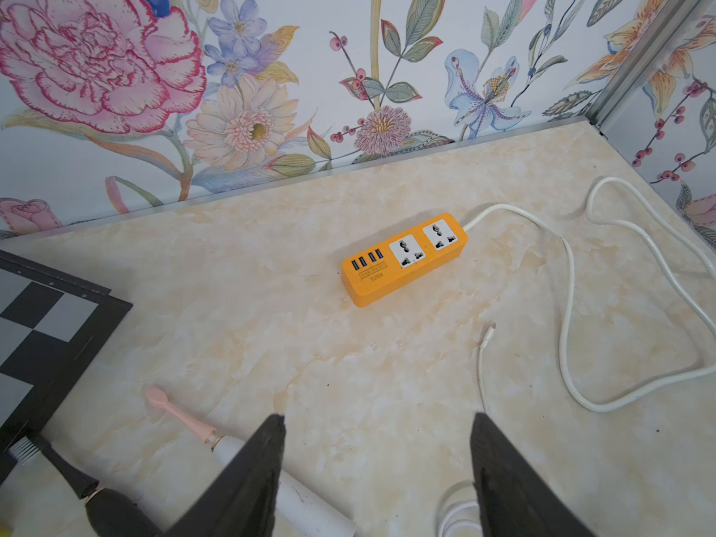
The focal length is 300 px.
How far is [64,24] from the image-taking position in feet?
0.834

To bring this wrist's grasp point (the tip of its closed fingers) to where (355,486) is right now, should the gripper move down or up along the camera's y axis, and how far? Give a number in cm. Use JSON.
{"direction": "down", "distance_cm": 13.5}

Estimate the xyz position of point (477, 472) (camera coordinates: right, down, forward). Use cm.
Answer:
(3.6, 5.8, 9.0)

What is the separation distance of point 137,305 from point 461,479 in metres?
0.370

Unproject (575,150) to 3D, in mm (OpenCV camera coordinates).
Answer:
(385, -196, 501)

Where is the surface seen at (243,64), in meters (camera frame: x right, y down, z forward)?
(-0.118, -0.198, 0.317)

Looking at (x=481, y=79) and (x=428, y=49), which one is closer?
(x=428, y=49)

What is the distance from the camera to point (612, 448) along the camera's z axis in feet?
0.964

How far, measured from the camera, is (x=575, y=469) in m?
0.285

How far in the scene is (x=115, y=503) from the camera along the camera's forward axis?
252mm

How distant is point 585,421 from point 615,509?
0.070 meters

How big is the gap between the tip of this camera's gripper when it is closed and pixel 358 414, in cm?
22.3

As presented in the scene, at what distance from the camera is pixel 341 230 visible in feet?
1.319

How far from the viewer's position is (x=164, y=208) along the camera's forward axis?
1.349 feet

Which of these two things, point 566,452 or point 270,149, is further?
point 270,149

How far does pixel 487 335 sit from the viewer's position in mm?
339

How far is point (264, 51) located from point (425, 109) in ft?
0.785

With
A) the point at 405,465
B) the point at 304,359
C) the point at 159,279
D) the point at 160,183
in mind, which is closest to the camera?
the point at 405,465

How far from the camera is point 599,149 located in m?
0.506

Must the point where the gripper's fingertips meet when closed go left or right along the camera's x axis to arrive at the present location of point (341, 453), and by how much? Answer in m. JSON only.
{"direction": "left", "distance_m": 0.021}

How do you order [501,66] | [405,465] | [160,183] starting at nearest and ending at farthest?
[405,465], [160,183], [501,66]

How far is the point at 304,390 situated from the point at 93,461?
7.14 inches

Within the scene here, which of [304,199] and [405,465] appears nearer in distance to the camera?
[405,465]

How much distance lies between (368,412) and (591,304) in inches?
12.22

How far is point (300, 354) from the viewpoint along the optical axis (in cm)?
32.7

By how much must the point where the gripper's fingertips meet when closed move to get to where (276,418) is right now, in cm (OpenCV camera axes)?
(-3.2, -0.4, 0.2)

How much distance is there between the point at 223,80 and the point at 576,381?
49.0 centimetres
